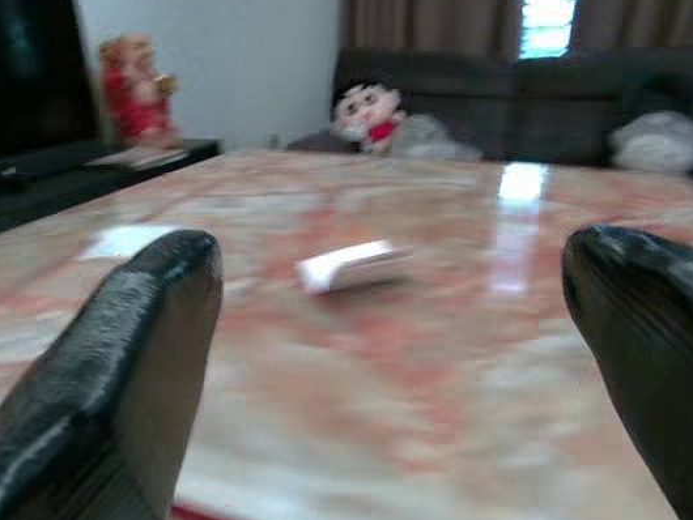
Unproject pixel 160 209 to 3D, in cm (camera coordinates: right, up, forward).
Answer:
(-26.5, 7.2, 73.9)

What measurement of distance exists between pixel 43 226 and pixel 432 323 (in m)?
0.544

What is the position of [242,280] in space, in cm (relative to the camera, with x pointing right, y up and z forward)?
(-9.8, -1.9, 49.1)

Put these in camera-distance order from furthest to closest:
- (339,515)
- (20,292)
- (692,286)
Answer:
(20,292), (339,515), (692,286)

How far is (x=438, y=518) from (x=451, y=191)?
0.629m

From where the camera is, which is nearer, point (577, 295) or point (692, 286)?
point (692, 286)

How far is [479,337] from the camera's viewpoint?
0.399 m

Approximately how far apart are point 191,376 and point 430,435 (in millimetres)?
242

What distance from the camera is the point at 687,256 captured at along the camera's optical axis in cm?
7.5

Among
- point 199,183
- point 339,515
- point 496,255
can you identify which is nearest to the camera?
point 339,515

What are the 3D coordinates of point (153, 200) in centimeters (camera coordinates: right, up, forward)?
(-29.1, 8.9, 78.3)

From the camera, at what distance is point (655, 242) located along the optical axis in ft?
0.269

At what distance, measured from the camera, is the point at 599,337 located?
9.2cm

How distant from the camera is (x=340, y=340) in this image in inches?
15.55

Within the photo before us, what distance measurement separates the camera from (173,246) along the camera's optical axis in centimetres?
8.5

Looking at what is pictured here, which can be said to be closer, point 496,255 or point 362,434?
point 362,434

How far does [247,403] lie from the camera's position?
32.5cm

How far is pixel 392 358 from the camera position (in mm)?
373

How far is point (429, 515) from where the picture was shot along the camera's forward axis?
0.249 meters

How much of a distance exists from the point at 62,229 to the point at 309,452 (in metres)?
0.532

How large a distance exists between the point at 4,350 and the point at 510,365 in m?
0.366

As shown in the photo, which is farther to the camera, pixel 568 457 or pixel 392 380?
pixel 392 380

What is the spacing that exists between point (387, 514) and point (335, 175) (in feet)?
2.300
